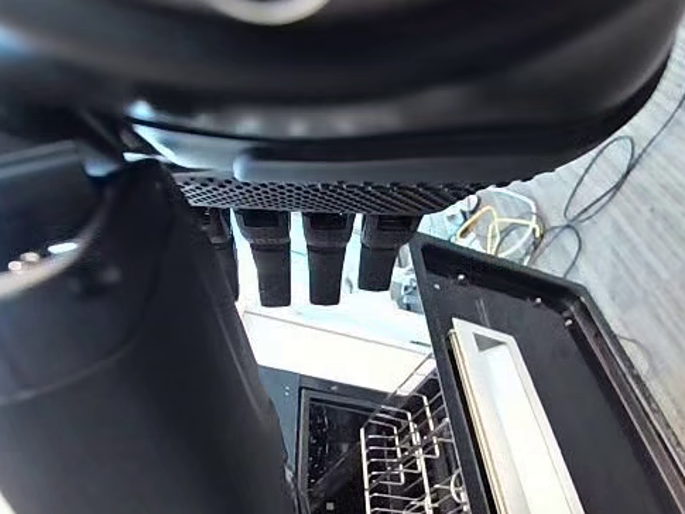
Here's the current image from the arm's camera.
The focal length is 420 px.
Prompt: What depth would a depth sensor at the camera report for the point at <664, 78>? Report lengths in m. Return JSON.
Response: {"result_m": 1.014}

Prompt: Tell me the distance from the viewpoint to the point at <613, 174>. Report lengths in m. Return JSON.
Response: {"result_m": 1.093}

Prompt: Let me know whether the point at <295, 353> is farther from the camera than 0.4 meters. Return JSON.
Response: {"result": true}

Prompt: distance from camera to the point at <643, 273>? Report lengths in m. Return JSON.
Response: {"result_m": 0.939}

